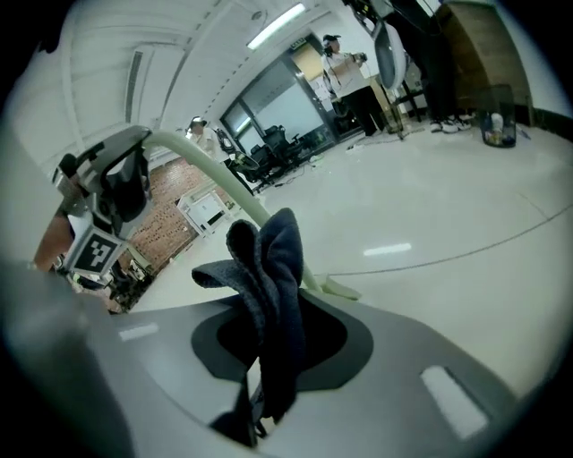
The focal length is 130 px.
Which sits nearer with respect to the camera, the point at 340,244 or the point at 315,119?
the point at 340,244

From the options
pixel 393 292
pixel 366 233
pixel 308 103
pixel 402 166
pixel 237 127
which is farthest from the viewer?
pixel 237 127

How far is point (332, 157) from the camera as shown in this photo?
5.315 ft

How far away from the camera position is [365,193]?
51.3 centimetres

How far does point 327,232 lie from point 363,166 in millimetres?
607

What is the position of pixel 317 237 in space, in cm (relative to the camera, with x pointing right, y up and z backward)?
(10.5, -4.8, -46.6)

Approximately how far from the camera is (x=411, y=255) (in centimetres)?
22.1

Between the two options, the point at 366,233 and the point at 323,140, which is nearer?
the point at 366,233

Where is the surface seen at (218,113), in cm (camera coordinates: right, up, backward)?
(-206.4, 334.5, -313.8)

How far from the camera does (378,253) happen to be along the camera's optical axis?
0.279 meters

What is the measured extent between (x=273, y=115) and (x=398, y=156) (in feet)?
11.458

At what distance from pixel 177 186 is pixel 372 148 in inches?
185.16

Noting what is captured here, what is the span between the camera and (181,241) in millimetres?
3174

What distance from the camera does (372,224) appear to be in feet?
1.193

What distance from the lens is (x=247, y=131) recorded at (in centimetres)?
341.9

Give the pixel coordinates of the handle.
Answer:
(235, 188)

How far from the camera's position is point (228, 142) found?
5.267 ft

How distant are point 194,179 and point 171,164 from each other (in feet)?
2.964
